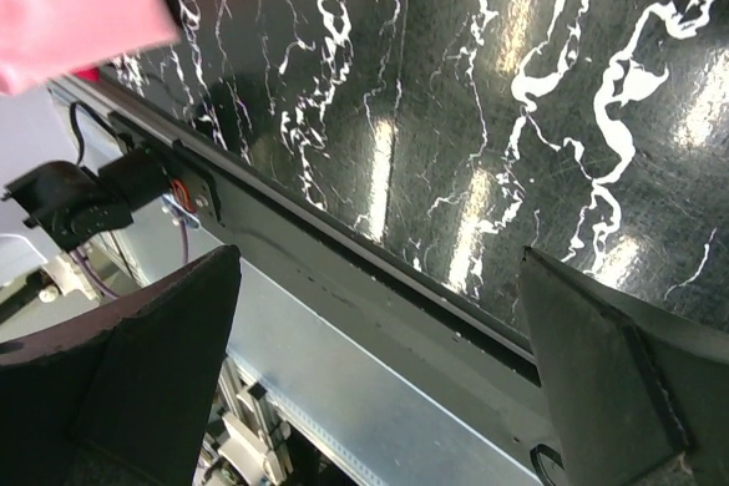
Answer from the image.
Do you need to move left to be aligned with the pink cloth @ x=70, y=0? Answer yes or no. Yes.
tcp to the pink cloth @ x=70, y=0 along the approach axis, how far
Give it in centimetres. 26 centimetres.
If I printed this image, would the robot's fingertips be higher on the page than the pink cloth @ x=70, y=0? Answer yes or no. No.
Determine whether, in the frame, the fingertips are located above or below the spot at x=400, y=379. Above.
